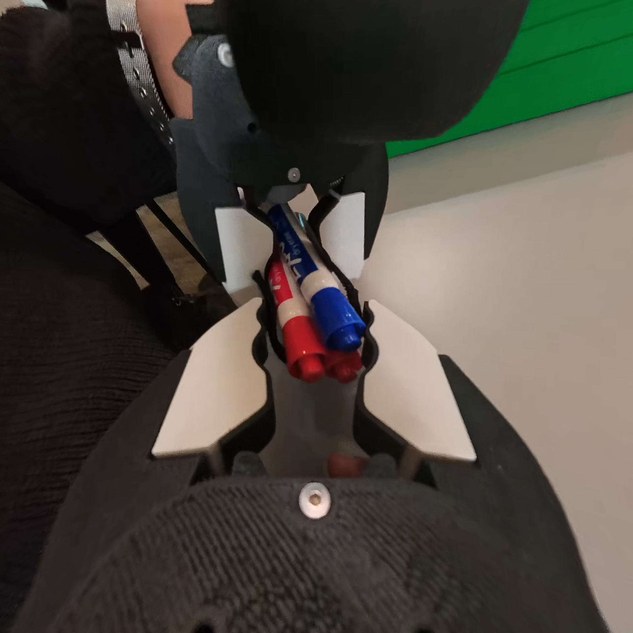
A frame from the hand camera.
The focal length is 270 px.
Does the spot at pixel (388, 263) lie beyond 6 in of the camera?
Yes
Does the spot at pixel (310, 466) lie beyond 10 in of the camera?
No
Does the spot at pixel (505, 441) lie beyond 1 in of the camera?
Yes
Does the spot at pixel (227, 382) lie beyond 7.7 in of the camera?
No
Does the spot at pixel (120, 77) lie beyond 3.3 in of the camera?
Yes
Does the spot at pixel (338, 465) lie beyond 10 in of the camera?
No
